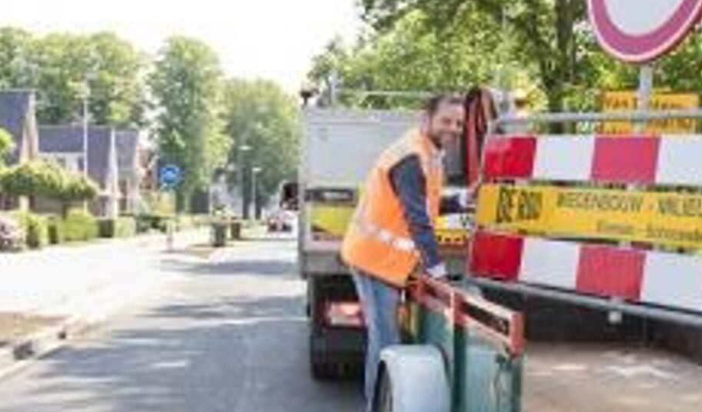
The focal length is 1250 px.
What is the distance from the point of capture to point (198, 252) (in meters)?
43.2

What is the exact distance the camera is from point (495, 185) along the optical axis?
7288 millimetres

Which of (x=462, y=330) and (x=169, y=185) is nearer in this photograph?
(x=462, y=330)

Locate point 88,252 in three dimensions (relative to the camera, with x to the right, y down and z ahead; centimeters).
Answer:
(-808, 148, 3982)

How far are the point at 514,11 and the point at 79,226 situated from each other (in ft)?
71.0

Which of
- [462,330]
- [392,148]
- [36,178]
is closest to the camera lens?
[462,330]

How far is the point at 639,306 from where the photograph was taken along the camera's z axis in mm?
5942

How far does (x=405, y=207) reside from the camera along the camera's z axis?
6796mm

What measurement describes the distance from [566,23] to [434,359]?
30114mm

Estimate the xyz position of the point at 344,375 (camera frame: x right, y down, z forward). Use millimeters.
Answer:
(-63, 1539, 11356)

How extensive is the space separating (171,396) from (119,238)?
1949 inches

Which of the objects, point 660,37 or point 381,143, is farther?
point 381,143

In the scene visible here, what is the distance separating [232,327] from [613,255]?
10875mm

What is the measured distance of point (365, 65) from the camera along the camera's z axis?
66429 mm

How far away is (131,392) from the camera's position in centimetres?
1078

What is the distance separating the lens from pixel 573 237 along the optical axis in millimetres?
6524

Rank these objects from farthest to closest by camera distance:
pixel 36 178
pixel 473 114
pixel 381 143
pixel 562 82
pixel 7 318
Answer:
pixel 36 178, pixel 562 82, pixel 7 318, pixel 381 143, pixel 473 114

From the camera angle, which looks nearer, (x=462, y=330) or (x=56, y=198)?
(x=462, y=330)

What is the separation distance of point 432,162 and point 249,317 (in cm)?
1156

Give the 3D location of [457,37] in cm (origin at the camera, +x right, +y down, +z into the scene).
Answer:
(356, -557, 4186)

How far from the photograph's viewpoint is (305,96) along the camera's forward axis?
48.4 ft

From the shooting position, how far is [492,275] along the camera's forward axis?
23.7ft

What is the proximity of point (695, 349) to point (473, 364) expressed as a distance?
7.60 ft
